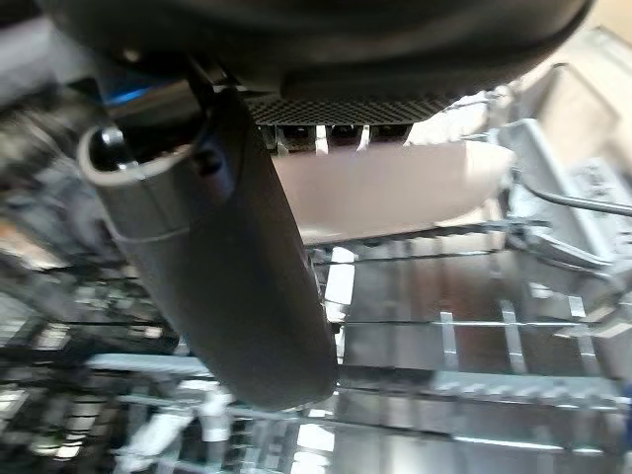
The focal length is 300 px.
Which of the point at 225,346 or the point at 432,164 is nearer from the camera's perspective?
the point at 225,346

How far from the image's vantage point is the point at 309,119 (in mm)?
84

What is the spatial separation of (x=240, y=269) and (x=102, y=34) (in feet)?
0.133

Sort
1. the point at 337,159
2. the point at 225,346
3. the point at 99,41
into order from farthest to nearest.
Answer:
the point at 337,159, the point at 225,346, the point at 99,41

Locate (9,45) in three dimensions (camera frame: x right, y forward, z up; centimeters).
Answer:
(-14.2, 13.4, 9.3)

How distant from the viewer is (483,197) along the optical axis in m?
0.140

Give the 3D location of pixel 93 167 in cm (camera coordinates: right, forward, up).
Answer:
(-3.8, 5.1, 1.4)

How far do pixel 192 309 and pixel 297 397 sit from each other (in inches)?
1.86

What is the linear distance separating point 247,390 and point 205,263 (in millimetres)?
45

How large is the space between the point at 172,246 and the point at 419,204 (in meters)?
0.112

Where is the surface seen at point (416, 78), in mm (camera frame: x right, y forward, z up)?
(19, 56, 31)

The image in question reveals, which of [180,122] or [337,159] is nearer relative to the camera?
[180,122]

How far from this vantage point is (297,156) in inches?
4.23

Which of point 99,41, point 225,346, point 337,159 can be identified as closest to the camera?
point 99,41

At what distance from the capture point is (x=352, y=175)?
0.399 ft

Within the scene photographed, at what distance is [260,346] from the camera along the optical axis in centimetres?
7.1

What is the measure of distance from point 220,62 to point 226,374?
0.072 meters

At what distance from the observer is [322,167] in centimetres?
11.6

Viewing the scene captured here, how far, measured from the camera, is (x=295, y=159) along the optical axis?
0.107 m

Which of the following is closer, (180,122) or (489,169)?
(180,122)

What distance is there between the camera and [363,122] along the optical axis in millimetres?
90

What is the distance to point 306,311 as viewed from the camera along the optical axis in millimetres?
73
